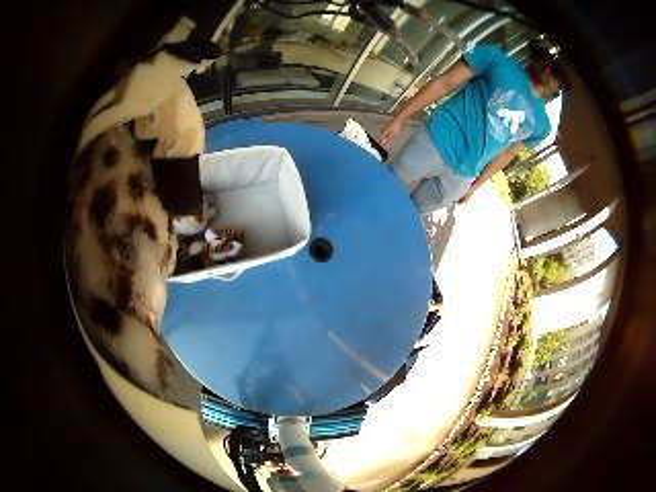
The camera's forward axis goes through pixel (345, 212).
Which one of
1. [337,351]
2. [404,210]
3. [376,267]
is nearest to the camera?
[337,351]

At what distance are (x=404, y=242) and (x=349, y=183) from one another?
1.069 ft

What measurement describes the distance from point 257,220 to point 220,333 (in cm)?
31.1

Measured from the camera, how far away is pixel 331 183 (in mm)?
535

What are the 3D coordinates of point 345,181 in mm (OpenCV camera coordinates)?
(13, -176, 565)

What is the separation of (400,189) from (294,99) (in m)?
1.480

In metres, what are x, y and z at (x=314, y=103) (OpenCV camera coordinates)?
(-0.291, -1.340, 1.358)

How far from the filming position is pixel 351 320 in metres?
0.422

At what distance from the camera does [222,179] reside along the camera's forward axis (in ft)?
1.042

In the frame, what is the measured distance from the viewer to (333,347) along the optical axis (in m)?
0.373

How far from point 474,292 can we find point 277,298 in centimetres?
400.7

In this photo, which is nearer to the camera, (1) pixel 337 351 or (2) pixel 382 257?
(1) pixel 337 351

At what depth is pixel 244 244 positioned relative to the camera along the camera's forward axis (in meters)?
0.353

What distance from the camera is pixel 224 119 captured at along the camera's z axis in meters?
0.888

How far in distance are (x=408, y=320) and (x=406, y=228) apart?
1.228 feet

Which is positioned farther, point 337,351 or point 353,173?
point 353,173

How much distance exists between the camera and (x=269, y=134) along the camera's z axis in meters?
0.493

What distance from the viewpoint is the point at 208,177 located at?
28.5 cm

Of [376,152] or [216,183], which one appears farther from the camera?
[376,152]

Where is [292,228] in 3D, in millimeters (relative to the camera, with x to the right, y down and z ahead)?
(-127, 0, 386)

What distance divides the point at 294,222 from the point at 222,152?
0.738 ft

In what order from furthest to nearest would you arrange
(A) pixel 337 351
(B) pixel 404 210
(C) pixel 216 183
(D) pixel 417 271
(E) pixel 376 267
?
(B) pixel 404 210
(D) pixel 417 271
(E) pixel 376 267
(A) pixel 337 351
(C) pixel 216 183

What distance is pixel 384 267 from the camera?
0.527 meters
